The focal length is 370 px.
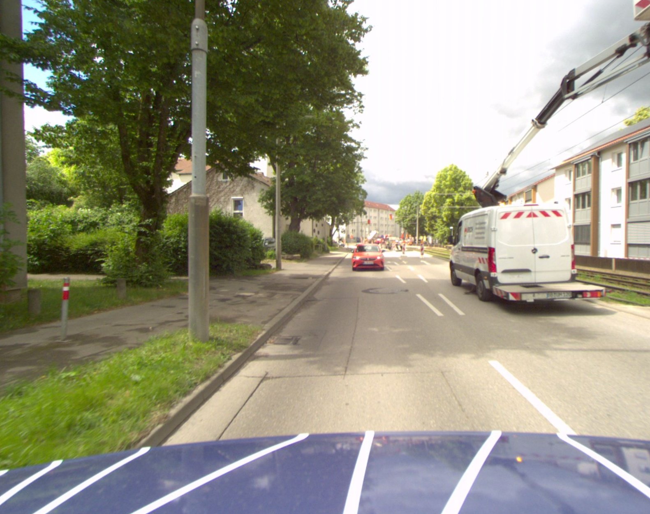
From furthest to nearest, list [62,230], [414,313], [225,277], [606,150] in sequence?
[606,150], [62,230], [225,277], [414,313]

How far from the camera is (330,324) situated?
25.4 ft

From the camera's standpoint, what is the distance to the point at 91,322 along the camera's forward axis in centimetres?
775

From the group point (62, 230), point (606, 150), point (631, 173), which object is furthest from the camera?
point (606, 150)

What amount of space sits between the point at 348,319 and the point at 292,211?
77.7 feet

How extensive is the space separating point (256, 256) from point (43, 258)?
26.6 feet

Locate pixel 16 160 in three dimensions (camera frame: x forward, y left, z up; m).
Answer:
(9.35, 6.85, 2.18)

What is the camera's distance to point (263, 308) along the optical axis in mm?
9064

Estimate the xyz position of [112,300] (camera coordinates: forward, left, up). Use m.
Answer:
(9.04, 4.61, -0.96)

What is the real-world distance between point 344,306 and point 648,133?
76.9 ft

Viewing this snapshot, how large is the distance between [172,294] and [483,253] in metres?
8.05

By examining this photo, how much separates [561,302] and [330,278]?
441 inches

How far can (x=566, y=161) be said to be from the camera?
32622 millimetres

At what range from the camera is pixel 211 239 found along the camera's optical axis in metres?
15.2

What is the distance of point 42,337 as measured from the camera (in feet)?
21.8

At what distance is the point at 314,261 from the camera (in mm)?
27832

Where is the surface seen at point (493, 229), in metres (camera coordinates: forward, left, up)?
(7.87, -3.78, 0.60)

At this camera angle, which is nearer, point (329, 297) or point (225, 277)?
point (329, 297)

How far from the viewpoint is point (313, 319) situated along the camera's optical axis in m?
8.28

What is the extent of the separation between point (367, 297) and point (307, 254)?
17707 millimetres

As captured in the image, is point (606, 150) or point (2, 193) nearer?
point (2, 193)

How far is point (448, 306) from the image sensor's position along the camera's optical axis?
8.89 meters

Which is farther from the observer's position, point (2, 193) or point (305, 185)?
point (305, 185)
